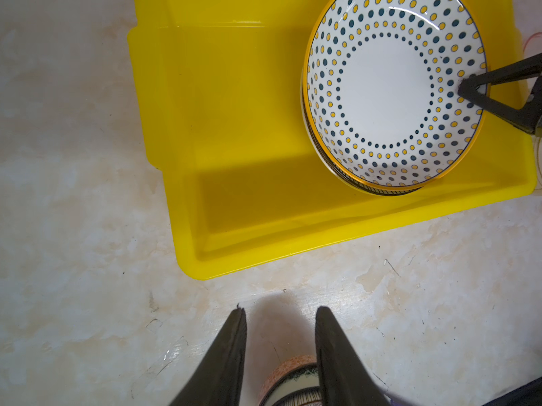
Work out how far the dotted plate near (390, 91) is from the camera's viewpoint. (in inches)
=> 10.0 inches
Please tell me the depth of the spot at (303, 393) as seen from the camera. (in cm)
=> 19.9 centimeters
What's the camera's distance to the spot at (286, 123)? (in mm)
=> 269 millimeters
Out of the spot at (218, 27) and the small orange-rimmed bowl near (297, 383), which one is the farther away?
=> The spot at (218, 27)
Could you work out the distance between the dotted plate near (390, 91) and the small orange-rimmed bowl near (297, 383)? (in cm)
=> 29.8 centimeters
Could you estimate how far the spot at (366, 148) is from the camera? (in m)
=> 0.259 meters
